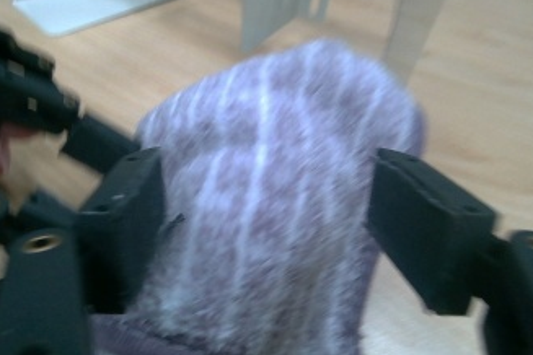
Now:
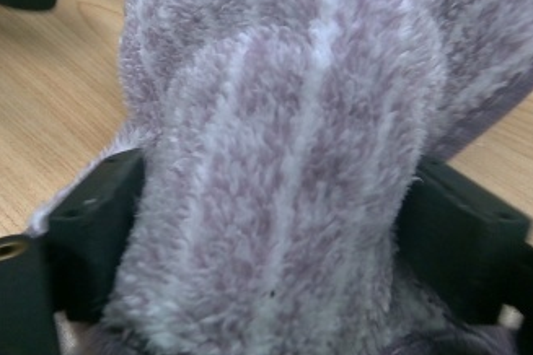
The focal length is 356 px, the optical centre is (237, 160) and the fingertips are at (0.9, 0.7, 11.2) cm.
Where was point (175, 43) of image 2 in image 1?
[178, 154]
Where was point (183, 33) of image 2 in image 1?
[183, 150]
